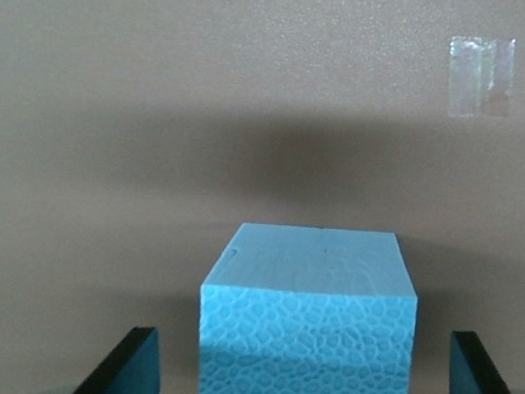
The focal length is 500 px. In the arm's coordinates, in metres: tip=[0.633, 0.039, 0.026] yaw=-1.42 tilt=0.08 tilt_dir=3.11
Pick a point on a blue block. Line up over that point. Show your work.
Blue block: at (309, 319)
Going straight down, the gripper lands at: (305, 340)
Offset right in the image ≈ 0.003 m
Offset up in the image ≈ 0.018 m
Image right, in the arm's axes = (cos(yaw), sin(yaw)) = (cos(-1.42), sin(-1.42)) = (0.150, -0.989)
Image up, in the arm's axes = (-sin(yaw), cos(yaw)) = (0.989, 0.150)
Move = offset right * image right + offset up * image up = 0.003 * (0.150, -0.989) + 0.018 * (0.989, 0.150) = (0.018, 0.000) m
Goal = tip + move = (0.633, 0.039) + (0.018, 0.000) = (0.651, 0.039) m
Distance to move = sqrt(0.018^2 + 0.000^2) = 0.018 m
Lined up already (within 0.02 m)? 0.018 < 0.02, so yes
